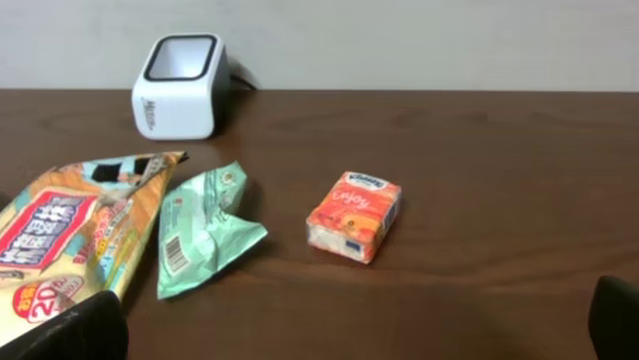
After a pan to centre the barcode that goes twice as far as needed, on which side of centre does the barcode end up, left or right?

right

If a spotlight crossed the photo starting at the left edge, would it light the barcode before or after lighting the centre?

before

